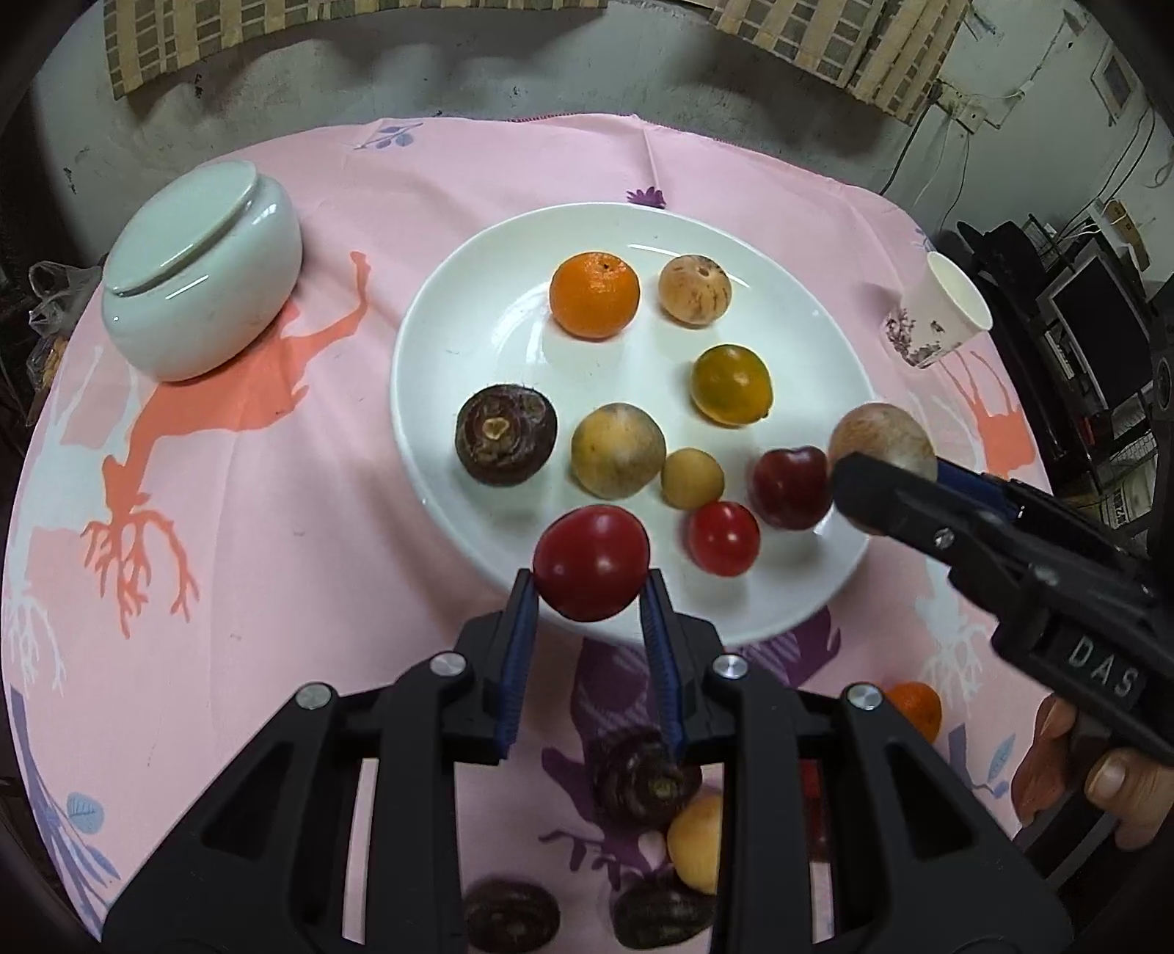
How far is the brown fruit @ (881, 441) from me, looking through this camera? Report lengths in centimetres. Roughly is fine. ~11 centimetres.
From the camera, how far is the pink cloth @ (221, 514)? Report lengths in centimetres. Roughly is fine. ~16 centimetres.
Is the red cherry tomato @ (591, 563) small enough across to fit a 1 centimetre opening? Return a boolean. False
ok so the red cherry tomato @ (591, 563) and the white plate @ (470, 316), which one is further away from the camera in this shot The white plate.
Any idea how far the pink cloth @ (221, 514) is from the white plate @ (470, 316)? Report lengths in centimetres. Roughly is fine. ~16 centimetres.
